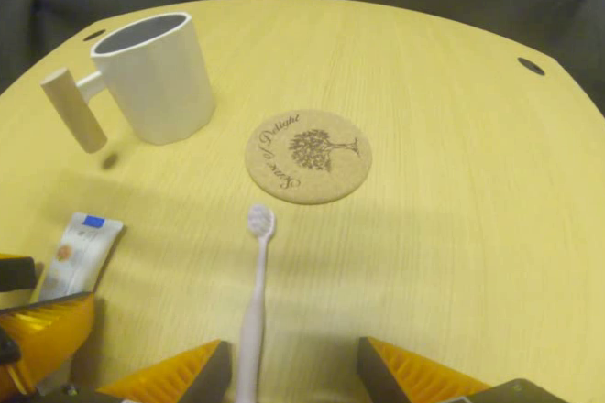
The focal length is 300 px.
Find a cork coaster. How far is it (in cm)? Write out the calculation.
Location: (308, 156)
Edge pixels: (246, 157), (371, 157)
Size in the image = 371 − 246 = 125 px
Real size ≈ 9.3 cm
Distance from the camera = focal length × real size / size in the image = 300 × 9.3 / 125 = 22.3 cm
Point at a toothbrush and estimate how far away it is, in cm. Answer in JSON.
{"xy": [255, 314], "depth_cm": 16.4}
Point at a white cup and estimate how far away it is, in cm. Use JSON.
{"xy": [158, 81], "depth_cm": 16.7}
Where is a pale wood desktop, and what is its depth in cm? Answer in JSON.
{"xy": [488, 258], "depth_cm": 17.0}
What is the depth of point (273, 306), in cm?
16.8
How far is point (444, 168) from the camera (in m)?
0.205
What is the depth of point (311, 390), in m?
0.145
